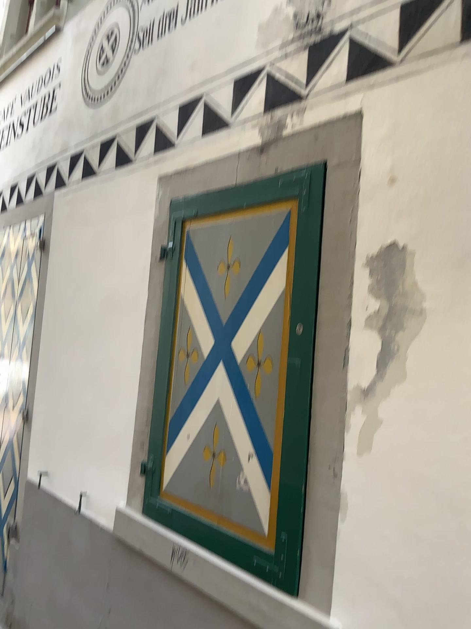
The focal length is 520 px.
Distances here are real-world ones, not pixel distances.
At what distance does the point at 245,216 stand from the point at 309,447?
0.97m

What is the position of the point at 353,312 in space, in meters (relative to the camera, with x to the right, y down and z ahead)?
(0.39, 0.01, 1.72)

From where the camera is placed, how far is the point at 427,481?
1.46 m

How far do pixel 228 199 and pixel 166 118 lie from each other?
73 cm

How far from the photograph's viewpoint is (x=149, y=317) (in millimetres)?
2627

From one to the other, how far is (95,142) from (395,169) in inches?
88.2

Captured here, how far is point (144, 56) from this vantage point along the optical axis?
9.86ft

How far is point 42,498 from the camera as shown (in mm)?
3172

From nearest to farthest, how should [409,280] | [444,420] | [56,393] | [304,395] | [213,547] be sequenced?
1. [444,420]
2. [409,280]
3. [304,395]
4. [213,547]
5. [56,393]

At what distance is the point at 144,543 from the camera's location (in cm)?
233

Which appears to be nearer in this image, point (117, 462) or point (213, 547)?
point (213, 547)

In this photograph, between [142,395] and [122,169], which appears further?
[122,169]

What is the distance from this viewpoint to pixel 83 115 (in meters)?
3.55

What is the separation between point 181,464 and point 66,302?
153 cm

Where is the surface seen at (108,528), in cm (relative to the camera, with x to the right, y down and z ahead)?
(-63, 109, 259)

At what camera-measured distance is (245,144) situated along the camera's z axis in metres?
2.23

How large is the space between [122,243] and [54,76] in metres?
2.18

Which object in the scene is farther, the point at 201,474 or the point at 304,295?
the point at 201,474

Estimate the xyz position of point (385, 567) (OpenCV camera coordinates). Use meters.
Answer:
(0.44, 0.76, 1.52)

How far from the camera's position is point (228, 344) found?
2162mm

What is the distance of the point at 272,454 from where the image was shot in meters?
1.90

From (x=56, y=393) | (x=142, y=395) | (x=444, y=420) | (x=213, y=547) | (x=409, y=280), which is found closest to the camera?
(x=444, y=420)

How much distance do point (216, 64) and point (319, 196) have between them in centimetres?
100
